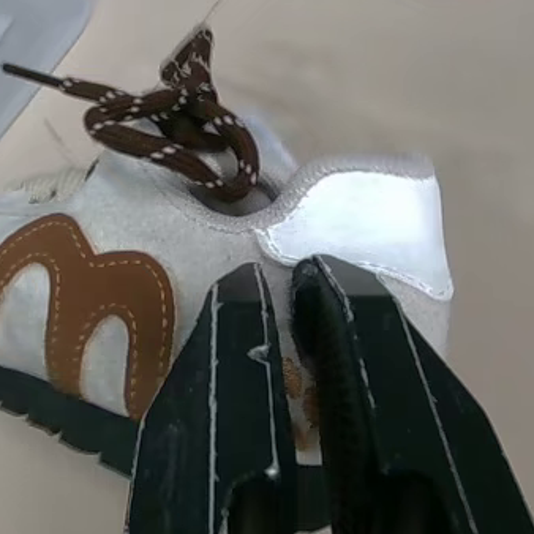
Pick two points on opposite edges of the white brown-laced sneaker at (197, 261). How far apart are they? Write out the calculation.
Physical size ≈ 8.0 cm
Opposite edges: (94, 451), (269, 130)
Size in the image = √((269 - 94)² + (451 - 130)²) = 366 px
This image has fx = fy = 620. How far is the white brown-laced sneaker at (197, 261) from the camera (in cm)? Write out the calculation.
Distance from the camera = focal length · physical size / size in the image = 620 · 8.0 / 366 = 13.6 cm
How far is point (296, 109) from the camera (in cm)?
20.3
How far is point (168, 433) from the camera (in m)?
0.06
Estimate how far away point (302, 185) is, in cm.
11.0
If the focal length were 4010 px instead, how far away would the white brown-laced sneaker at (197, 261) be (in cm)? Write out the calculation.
Distance from the camera = focal length · physical size / size in the image = 4010 · 8.0 / 366 = 87.7 cm
